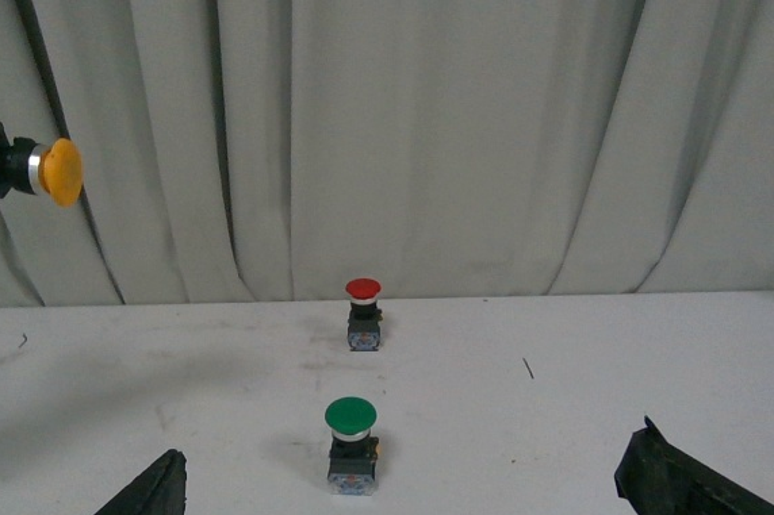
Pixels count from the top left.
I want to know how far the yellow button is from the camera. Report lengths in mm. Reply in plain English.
About 283 millimeters.

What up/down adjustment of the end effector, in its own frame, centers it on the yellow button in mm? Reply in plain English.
Roughly 5 millimeters up.

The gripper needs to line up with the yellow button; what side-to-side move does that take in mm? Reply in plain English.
I'd say 186 millimeters to the left.

